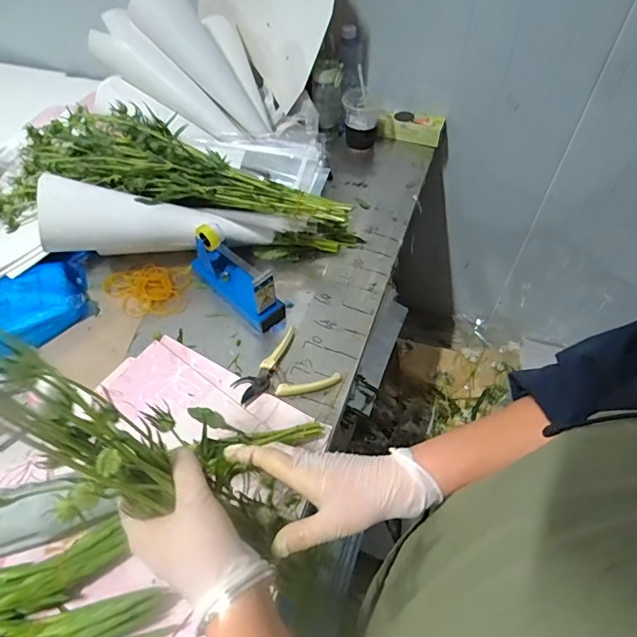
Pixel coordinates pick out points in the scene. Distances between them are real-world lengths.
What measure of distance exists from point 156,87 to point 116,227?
354 mm

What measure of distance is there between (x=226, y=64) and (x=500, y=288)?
926 millimetres

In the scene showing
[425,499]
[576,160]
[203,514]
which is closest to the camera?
[203,514]

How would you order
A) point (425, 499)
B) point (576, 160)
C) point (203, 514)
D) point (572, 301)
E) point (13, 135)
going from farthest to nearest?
point (572, 301)
point (13, 135)
point (576, 160)
point (425, 499)
point (203, 514)

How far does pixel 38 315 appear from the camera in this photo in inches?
29.96

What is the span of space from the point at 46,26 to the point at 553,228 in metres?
1.428

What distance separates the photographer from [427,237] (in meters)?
1.253

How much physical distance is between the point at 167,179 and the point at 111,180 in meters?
0.109

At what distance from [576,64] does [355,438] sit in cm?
97.9

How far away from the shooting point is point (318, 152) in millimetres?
902

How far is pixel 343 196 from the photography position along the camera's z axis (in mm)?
976

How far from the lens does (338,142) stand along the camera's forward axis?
105.8 cm

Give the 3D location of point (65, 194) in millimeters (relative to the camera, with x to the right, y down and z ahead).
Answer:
(-402, -197, 728)

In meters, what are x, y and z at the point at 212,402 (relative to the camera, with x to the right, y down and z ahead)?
(-0.166, 0.131, 0.718)

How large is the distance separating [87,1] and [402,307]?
113.9cm

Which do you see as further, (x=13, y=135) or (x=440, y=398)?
(x=440, y=398)

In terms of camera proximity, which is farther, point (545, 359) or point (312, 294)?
point (545, 359)

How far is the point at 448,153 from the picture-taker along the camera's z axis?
105.4cm

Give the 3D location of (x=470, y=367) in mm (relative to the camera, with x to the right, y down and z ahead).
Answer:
(445, 145, 1343)

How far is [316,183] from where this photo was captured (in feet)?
2.919

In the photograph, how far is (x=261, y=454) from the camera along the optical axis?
403mm

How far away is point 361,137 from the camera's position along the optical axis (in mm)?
978

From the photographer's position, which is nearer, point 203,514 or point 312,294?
point 203,514
